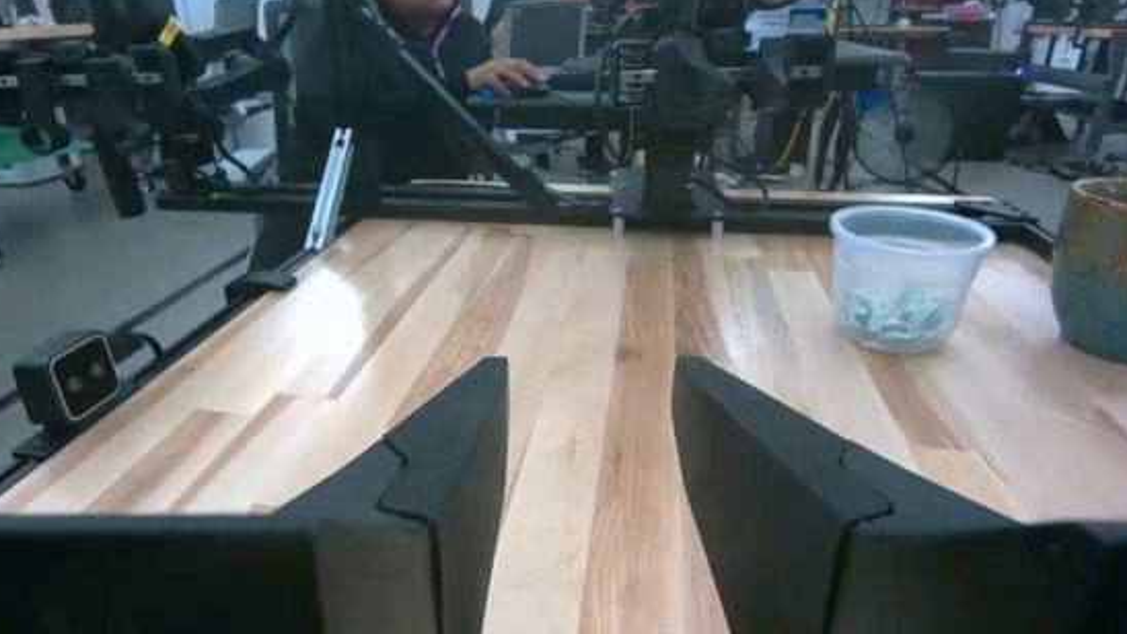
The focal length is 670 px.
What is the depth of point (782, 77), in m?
0.523
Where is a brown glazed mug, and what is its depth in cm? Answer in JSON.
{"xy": [1117, 256], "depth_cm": 44.0}
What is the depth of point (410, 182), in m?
0.873
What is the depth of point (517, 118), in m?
1.269
